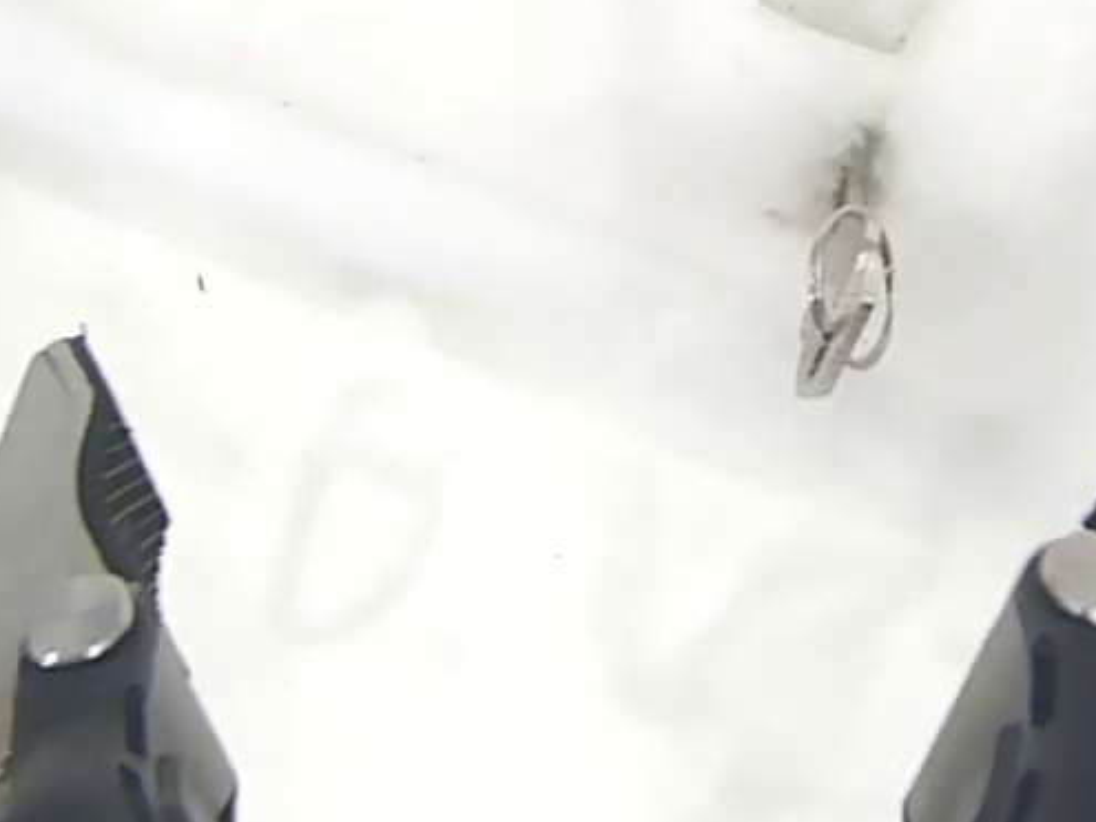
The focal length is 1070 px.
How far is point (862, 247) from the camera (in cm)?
15.5
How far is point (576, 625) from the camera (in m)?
0.230
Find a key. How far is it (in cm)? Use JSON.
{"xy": [842, 291], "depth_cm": 15.3}
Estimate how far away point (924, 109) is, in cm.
14.9
